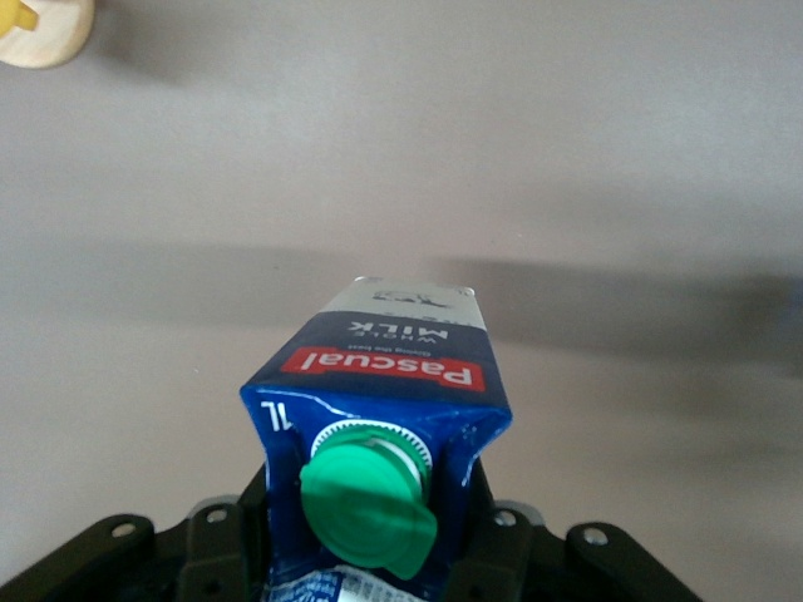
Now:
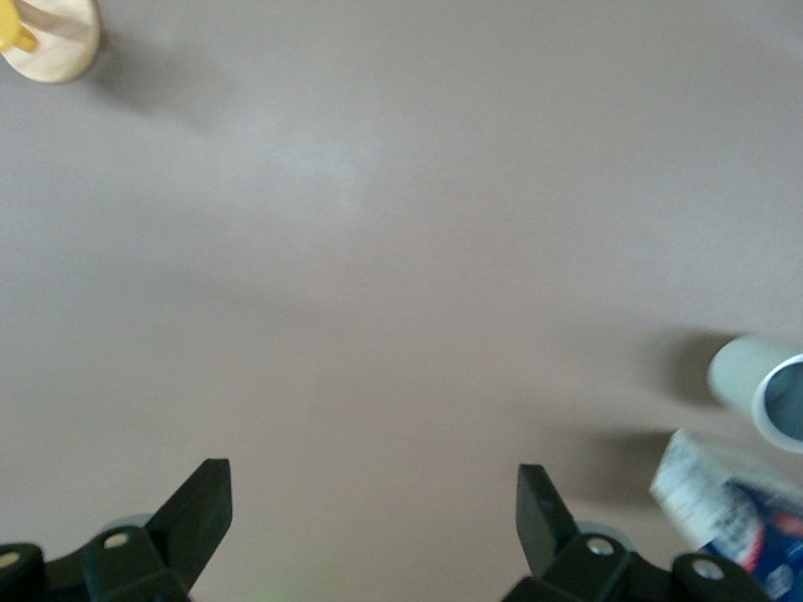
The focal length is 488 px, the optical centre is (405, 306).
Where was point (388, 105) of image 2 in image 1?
[495, 17]
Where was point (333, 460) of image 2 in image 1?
hidden
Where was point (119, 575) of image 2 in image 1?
on the gripper
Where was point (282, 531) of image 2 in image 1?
hidden
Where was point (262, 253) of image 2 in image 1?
[364, 231]
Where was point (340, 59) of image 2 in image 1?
out of view
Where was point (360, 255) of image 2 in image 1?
[485, 210]
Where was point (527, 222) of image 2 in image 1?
[683, 135]
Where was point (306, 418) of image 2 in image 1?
hidden
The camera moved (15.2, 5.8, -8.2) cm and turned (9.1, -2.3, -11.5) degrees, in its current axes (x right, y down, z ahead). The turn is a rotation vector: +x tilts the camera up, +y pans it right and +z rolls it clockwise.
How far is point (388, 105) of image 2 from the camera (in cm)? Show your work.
In image 1: (495, 17)
Lens distortion: small
Without the rotation = (495, 17) rotated by (-9.1, 2.3, 11.5) degrees = (553, 134)
Shift in x = 553 − 388 = 165 px
Pixels from centre = 553 − 405 = 148 px
Depth = (focal length × move right − pixels from centre × move ahead) ÷ shift = (488 × 15.2 − 148 × (-8.2)) ÷ 165 = (7417.6 − (-1213.6)) ÷ 165 = 8631.2 ÷ 165 = 52.3 cm
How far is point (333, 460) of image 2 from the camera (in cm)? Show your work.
In image 1: hidden, so can't triangulate
Depth ≈ 58.1 cm
